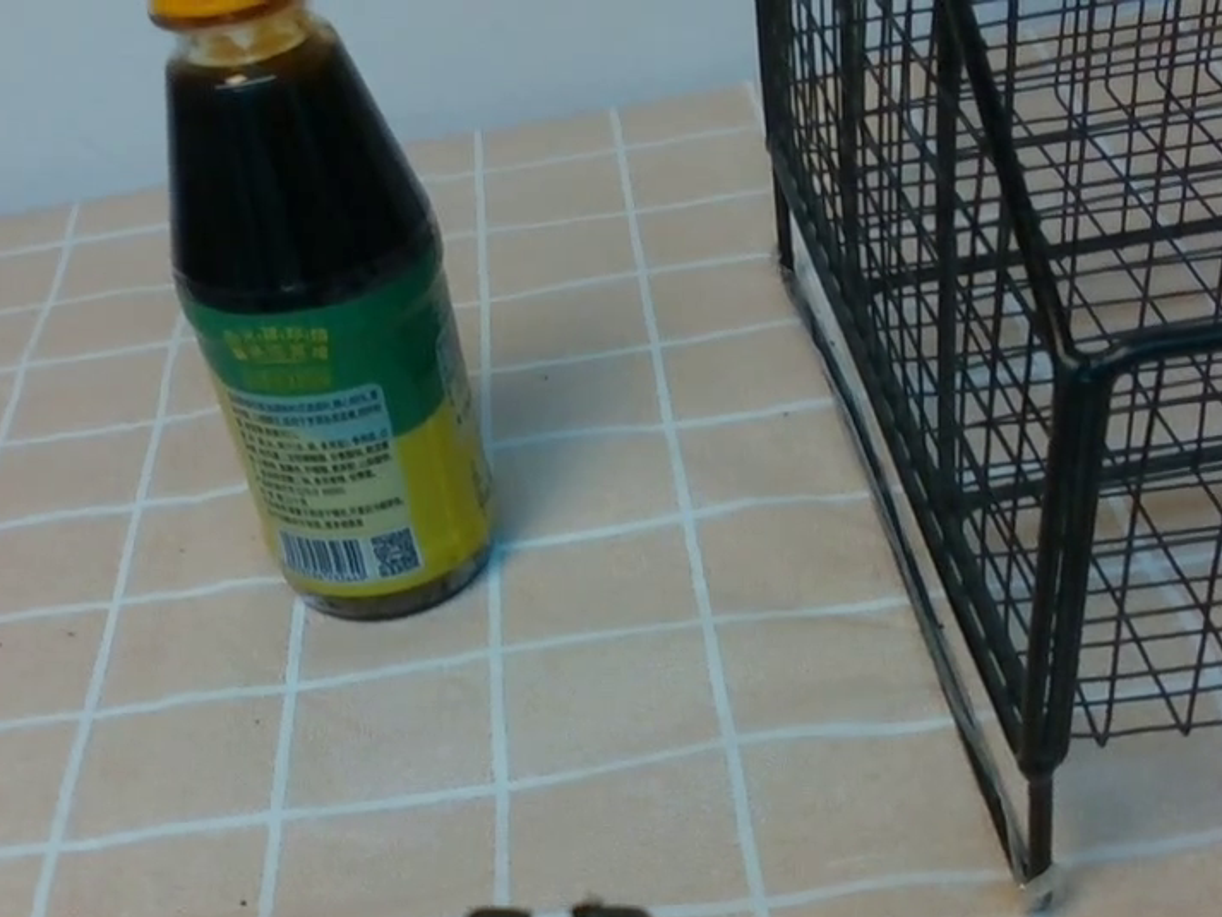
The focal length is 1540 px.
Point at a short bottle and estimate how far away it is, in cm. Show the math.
Pixel: (331, 379)
Opposite edges: (190, 326), (442, 274)
Apparent size = sqrt((442 - 190)^2 + (326 - 274)^2) = 257 px
Real size ≈ 5.2 cm
Distance from the camera = focal length * real size / apparent size = 1540 * 5.2 / 257 = 31.2 cm
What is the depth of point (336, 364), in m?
0.31
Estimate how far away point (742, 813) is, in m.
0.31
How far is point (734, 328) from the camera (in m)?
0.44
